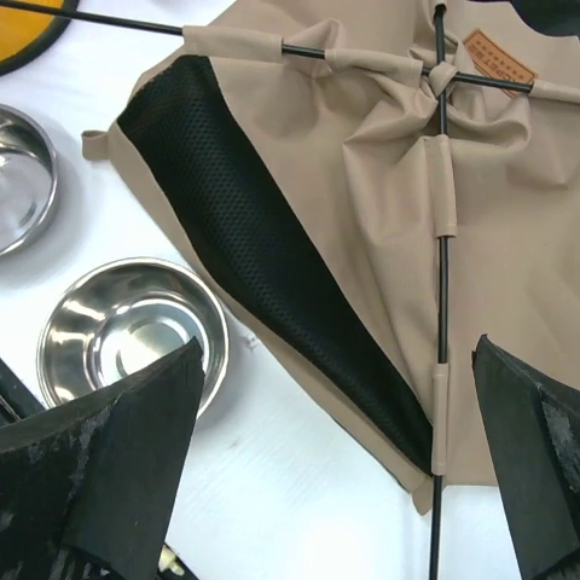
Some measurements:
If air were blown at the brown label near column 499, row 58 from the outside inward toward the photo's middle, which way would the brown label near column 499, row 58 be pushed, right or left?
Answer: Left.
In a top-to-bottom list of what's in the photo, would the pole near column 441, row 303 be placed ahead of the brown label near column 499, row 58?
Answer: No.
